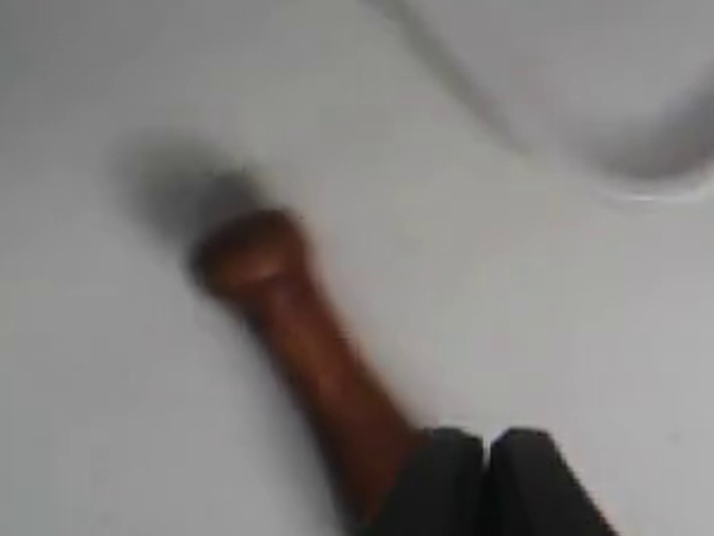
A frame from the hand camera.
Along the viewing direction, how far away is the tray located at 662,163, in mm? It's 244 millimetres away.
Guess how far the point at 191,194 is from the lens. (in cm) Somewhere near 24.5 centimetres.
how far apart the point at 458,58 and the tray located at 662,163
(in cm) Around 4.9 centimetres, point to point.
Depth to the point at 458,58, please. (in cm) It's roughly 24.1 centimetres from the lens.
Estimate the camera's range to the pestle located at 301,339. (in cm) Its depth is about 24.2 centimetres.
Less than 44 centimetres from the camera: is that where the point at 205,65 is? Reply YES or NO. YES
